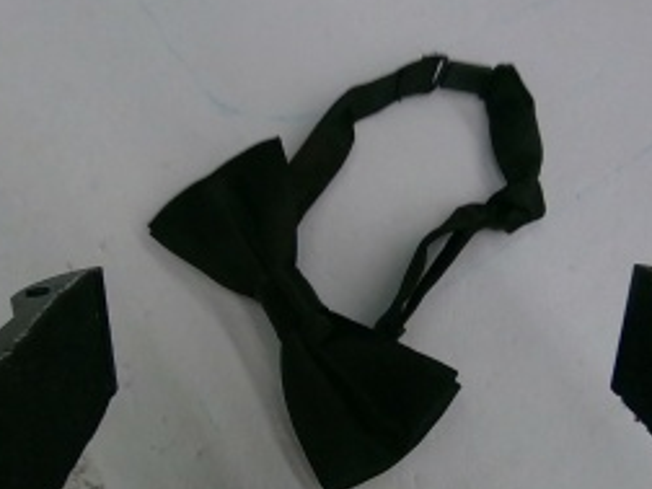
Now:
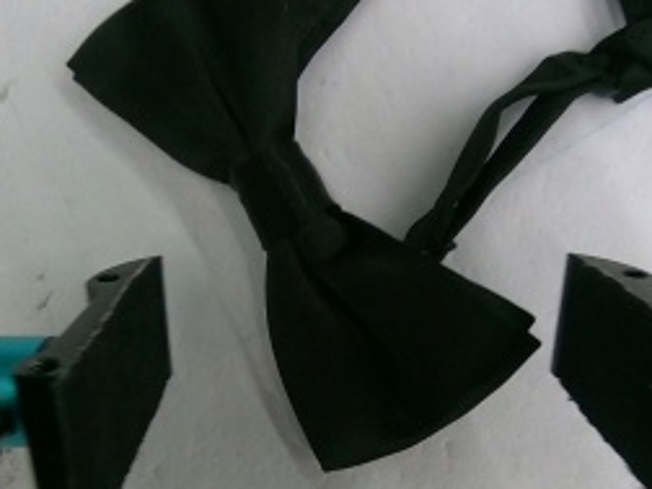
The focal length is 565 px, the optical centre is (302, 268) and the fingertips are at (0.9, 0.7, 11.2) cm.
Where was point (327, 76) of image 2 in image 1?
[315, 225]
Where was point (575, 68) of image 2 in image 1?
[476, 213]
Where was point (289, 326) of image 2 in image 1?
[298, 390]
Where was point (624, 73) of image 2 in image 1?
[508, 215]
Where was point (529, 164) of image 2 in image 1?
[454, 276]
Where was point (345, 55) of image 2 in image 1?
[326, 212]
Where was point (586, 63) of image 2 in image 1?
[483, 210]
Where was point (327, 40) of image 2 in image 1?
[313, 202]
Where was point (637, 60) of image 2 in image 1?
[515, 207]
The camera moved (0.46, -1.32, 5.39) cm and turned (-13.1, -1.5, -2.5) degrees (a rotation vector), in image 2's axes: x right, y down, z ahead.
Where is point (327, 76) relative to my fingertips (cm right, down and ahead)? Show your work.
Match in image 1: (315, 225)
Lens distortion: small, but there's too little parallax to triangulate reliably
Depth: about 11.9 cm
Right of the camera = (x - centre x) * depth / focal length = (327 - 302) * 11.9 / 565 = 0.5 cm
Down from the camera = (y - centre y) * depth / focal length = (76 - 268) * 11.9 / 565 = -4.0 cm
From the fingertips = (right, down, depth) - fingertips = (0.5, -4.0, 11.9) - (0.9, 0.7, 11.2) = (-0.4, -4.7, 0.7) cm
Between the fingers? no
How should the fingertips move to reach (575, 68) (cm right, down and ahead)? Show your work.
Match in image 1: (476, 213)
Lens distortion: small
Without the rotation = (476, 213) rotated by (13.1, 1.5, 2.5) degrees = (507, 85)
Disparity in x = 507 - 575 = -68 px
Pixels from centre = 507 - 302 = 205 px
Depth = (focal length * move right - pixels from centre * move ahead) / disparity = (565 * 0.46 - 205 * 5.39) / (-68) = (259.9 - 1104.95) / (-68) = -845.05 / (-68) = 12.4 cm
Right of the camera = (x - centre x) * depth / focal length = (575 - 302) * 12.4 / 565 = 6.0 cm
Down from the camera = (y - centre y) * depth / focal length = (68 - 268) * 12.4 / 565 = -4.4 cm
From the fingertips = (right, down, depth) - fingertips = (6.0, -4.4, 12.4) - (0.9, 0.7, 11.2) = (5.1, -5.1, 1.2) cm
Between the fingers? no
